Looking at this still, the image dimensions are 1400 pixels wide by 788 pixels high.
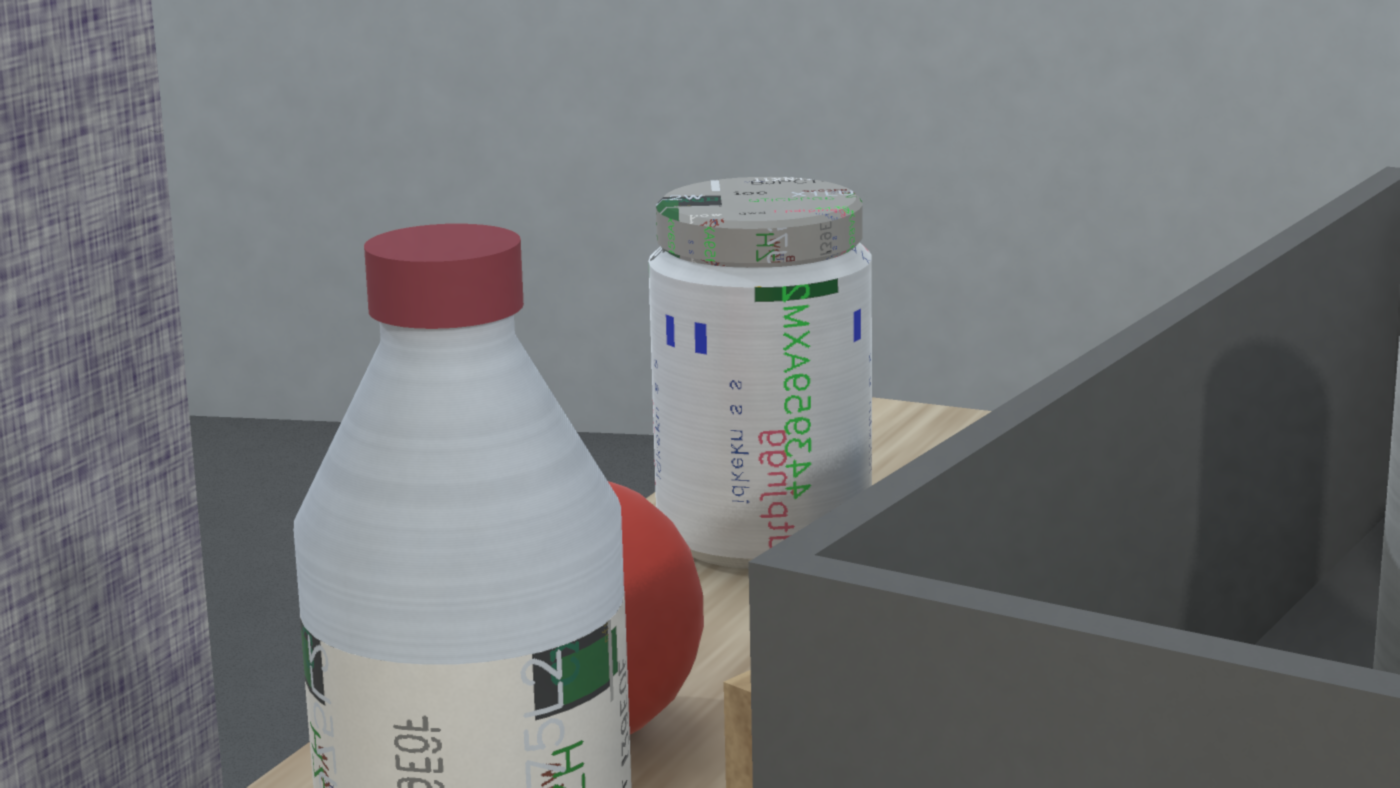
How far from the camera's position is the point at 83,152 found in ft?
3.443

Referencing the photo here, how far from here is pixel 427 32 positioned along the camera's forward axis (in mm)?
3010

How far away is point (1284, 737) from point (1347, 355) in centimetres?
35.6

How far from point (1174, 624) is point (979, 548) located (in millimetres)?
135

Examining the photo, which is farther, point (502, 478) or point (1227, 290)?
point (1227, 290)

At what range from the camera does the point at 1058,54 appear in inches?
112.81

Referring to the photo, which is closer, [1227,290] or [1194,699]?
[1194,699]

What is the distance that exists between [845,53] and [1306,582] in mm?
2205

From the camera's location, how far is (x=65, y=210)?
1.043 metres

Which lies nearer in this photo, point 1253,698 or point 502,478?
point 1253,698

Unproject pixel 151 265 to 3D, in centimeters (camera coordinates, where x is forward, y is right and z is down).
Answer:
(110.0, -24.6, -5.8)

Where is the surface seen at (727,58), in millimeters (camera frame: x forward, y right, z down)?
(2945, 33, -403)

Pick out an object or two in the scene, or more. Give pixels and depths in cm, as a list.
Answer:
- jar (759,360): 77.1 cm

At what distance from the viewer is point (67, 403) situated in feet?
3.470

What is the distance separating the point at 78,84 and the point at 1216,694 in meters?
0.729

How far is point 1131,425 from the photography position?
2.020 ft

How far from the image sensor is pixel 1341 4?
109.64 inches

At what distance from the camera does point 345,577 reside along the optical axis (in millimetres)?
464
